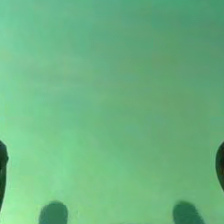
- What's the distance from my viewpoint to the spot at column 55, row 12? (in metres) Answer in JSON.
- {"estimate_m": 0.296}
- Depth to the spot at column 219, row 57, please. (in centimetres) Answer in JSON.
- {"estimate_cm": 30.0}
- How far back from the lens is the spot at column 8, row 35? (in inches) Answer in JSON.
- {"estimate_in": 10.7}
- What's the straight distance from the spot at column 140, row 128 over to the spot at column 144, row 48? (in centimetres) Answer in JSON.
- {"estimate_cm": 7.7}
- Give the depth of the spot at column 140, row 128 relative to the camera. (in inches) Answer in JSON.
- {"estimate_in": 9.5}
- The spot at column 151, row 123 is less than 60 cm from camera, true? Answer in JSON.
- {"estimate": true}
